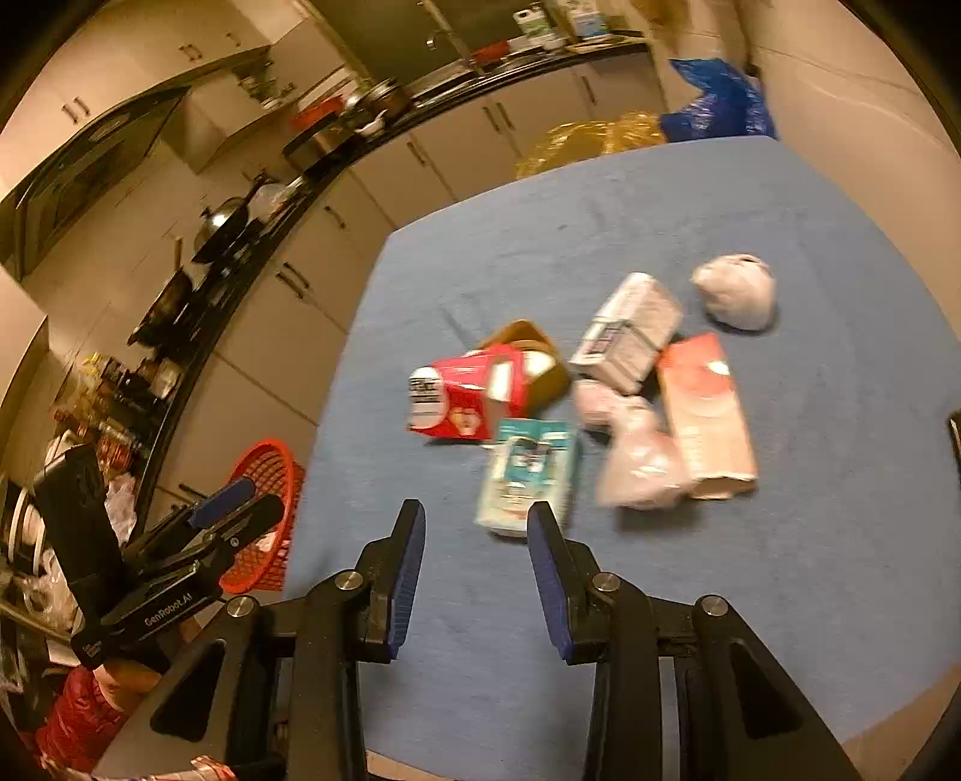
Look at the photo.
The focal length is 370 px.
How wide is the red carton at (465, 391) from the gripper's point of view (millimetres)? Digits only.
63
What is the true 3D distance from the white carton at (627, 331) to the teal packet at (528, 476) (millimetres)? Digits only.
113
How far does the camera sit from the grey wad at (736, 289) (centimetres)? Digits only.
20.3
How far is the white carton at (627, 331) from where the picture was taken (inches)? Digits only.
8.6
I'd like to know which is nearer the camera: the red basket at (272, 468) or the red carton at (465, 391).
red carton
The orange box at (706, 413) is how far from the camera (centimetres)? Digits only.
19.0
